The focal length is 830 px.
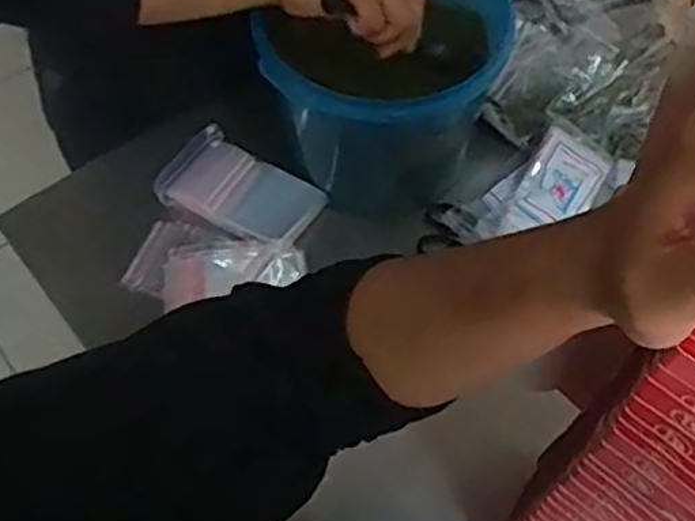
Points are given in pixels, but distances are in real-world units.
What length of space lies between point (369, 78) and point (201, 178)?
0.193m

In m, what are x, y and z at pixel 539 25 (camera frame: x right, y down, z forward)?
(0.171, -0.211, 0.723)

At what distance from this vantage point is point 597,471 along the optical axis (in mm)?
392

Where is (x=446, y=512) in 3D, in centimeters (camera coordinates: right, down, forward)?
(7.6, 19.0, 63.6)

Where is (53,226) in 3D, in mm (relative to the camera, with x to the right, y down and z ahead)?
(-281, -34, 825)

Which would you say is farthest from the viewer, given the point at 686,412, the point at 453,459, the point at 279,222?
the point at 279,222

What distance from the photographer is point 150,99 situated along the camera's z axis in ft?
3.269

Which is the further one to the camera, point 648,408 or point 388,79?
point 388,79

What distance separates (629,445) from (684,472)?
0.081 ft

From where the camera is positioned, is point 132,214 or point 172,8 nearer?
point 172,8

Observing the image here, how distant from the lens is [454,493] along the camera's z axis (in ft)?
2.101

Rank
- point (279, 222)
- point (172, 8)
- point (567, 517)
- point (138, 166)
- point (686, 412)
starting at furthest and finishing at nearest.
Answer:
point (138, 166) > point (279, 222) > point (172, 8) > point (567, 517) > point (686, 412)

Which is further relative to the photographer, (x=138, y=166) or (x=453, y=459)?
(x=138, y=166)

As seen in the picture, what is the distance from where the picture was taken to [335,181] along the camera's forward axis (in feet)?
2.475

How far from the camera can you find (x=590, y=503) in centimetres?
42.7

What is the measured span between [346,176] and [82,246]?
11.09 inches

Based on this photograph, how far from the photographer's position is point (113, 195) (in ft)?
2.714

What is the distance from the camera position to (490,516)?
0.633 m

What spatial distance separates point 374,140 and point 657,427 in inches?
17.59

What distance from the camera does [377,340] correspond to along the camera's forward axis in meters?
0.364

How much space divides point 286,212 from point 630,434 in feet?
1.475

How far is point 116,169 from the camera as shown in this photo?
2.670 feet

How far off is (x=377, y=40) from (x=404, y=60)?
2.09 inches
